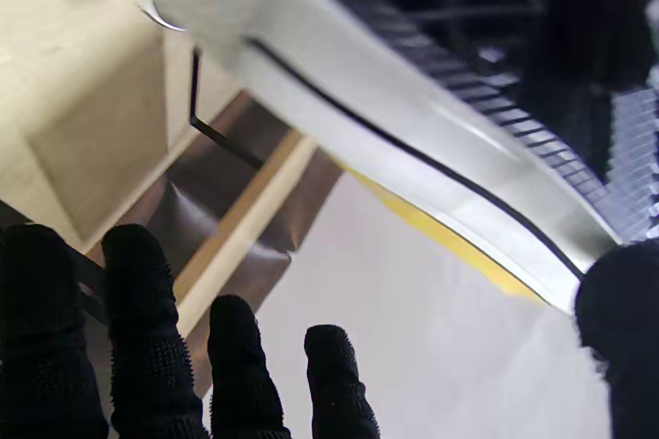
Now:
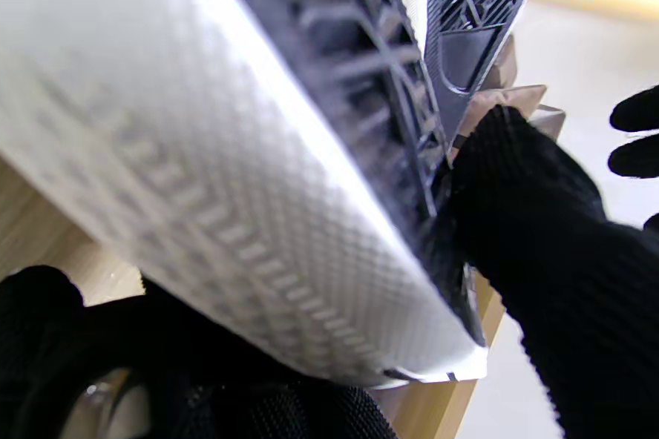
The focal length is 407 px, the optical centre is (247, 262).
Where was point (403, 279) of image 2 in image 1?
moved
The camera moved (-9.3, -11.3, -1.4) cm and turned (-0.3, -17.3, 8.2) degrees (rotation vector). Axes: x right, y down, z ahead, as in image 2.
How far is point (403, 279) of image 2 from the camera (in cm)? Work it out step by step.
Match in image 1: it moved, so can't triangulate
Depth ≈ 5.8 cm
